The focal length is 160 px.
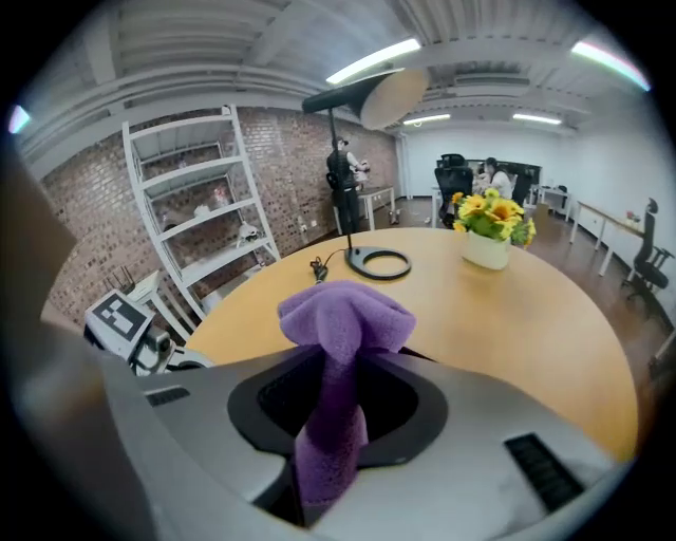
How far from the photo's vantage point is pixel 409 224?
2.81m

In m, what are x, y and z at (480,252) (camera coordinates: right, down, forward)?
(0.344, -0.037, 0.312)

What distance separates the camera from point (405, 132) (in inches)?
143.97

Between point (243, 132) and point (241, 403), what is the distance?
102.98 inches

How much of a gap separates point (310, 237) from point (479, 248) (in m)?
2.56

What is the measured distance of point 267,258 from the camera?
2111mm

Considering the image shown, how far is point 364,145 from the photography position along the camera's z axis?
3.24 meters

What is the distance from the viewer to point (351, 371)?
0.315 ft

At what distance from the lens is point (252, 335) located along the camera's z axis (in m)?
0.28

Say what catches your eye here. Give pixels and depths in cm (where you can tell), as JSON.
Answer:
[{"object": "brick wall", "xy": [264, 159], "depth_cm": 182.7}, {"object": "cloth", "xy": [342, 318]}]

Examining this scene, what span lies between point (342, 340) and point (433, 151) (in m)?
5.29

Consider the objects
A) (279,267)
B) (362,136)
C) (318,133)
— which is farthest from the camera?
(362,136)

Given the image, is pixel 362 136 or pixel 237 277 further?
pixel 362 136

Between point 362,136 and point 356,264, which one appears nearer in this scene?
point 356,264

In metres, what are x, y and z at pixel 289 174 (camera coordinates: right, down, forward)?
(-0.745, -1.402, 2.164)

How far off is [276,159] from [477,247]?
2.54m

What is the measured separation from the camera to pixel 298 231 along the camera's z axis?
2.50 meters

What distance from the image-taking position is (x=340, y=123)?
2586mm
